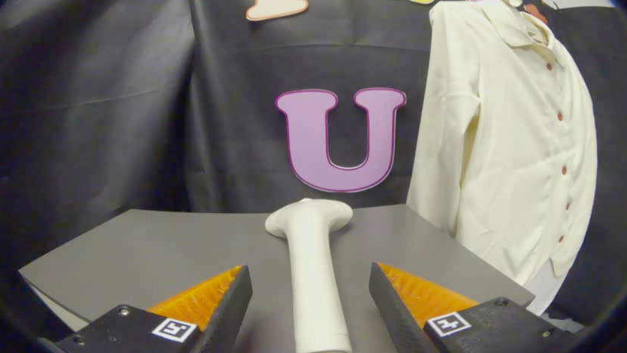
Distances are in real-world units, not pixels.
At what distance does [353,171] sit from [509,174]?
0.410 m

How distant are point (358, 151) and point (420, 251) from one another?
0.401m

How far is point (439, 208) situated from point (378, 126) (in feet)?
1.035

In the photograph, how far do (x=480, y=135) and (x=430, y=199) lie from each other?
124 millimetres

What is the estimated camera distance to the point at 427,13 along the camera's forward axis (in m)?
0.507

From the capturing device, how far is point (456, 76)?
229mm

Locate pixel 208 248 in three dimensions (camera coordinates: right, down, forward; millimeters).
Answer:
(-120, 96, 256)

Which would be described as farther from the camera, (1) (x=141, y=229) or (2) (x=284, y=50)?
(2) (x=284, y=50)

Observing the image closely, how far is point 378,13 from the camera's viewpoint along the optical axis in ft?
1.665

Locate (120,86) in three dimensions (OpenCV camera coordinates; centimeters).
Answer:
(-38.5, -19.8, 34.6)

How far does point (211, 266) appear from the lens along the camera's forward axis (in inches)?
8.45

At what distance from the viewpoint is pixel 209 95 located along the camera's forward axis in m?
0.548

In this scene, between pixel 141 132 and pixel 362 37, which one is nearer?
pixel 141 132

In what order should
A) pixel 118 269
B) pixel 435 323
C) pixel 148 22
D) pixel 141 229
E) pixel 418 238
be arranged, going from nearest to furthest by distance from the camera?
1. pixel 435 323
2. pixel 118 269
3. pixel 418 238
4. pixel 141 229
5. pixel 148 22

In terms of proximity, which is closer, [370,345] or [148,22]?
[370,345]

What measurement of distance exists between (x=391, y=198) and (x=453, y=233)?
0.377 metres

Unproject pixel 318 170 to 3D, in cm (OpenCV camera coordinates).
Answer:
(1.2, -1.8, 63.0)

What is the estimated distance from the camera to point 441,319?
0.068 metres

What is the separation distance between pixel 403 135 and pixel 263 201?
41.4cm

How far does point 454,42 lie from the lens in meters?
0.230

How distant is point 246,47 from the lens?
0.535 m

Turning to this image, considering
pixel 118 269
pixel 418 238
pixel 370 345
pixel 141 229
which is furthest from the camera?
pixel 141 229

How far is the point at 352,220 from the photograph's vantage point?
1.096 ft
